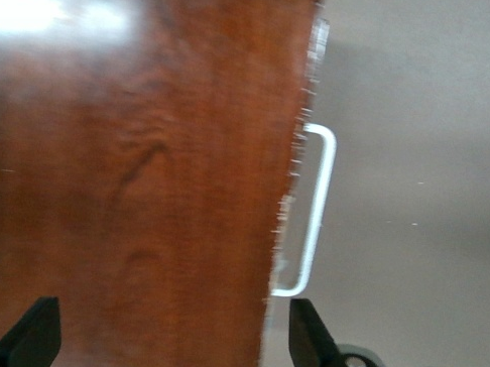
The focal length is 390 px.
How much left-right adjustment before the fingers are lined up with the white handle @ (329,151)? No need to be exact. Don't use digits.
right one hundred seventy-three millimetres
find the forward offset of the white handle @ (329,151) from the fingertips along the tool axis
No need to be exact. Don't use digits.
three hundred thirty millimetres
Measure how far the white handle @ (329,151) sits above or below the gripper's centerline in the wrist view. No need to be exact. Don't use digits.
up fifty-seven millimetres
